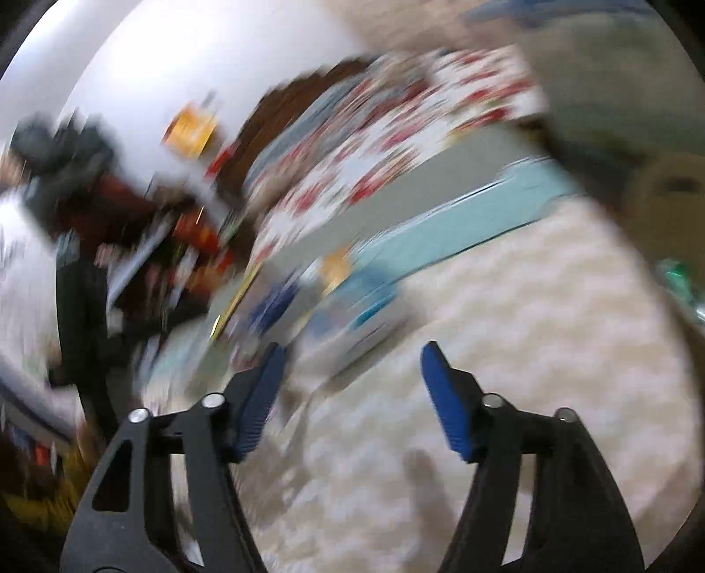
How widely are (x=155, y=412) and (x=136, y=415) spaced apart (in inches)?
22.61

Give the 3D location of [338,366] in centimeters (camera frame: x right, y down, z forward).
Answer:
(-1.1, 6.5, 20.4)

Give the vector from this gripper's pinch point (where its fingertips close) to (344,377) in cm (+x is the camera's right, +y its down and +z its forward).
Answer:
(-0.8, 4.0, 8.4)

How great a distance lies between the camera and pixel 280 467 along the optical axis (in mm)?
185

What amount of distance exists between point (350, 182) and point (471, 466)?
2.544ft

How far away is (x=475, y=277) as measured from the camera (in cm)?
19.5

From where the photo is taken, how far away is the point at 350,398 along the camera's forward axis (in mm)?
196

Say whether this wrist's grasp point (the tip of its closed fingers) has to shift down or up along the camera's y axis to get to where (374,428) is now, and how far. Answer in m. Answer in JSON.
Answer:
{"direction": "down", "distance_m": 0.062}

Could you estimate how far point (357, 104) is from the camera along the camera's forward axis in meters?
1.30

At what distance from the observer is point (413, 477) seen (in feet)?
0.41

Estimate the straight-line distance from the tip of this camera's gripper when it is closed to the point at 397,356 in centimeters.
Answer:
7.6

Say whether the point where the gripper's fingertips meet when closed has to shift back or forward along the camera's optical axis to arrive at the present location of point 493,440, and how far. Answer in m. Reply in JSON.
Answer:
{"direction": "back", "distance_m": 0.073}

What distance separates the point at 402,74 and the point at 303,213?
939 mm

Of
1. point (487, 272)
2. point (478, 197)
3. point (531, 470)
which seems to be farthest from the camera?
point (478, 197)

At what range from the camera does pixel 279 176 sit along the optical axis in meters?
1.31

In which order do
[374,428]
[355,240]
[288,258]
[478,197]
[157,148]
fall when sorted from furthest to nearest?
[157,148] → [288,258] → [355,240] → [478,197] → [374,428]

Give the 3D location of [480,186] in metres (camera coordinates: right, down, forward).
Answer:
(0.140, -0.106, 0.262)

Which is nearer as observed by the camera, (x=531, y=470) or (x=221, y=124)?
(x=531, y=470)

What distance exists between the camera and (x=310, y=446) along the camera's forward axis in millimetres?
184

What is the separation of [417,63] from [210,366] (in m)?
1.50

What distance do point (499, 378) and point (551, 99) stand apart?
0.44 metres

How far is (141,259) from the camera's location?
1.43m

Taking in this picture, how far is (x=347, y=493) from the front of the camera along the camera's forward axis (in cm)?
14.0

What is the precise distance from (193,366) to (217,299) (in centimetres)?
37.4

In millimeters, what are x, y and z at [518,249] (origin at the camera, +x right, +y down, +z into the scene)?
(128, -26, 182)

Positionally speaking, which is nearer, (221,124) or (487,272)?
(487,272)

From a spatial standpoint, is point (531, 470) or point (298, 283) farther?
point (298, 283)
